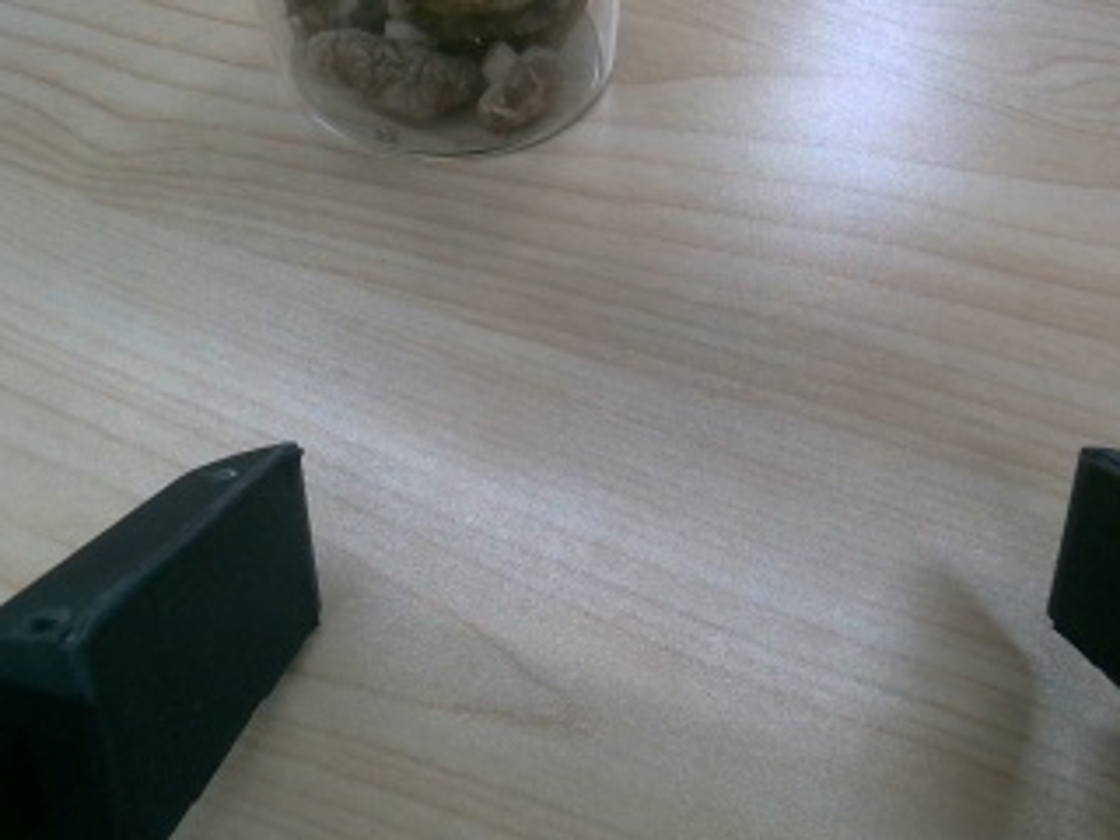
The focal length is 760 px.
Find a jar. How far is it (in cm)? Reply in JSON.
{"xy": [432, 78], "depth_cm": 12.3}
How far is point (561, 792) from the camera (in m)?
0.088
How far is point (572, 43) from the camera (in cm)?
13.2
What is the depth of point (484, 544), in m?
0.101
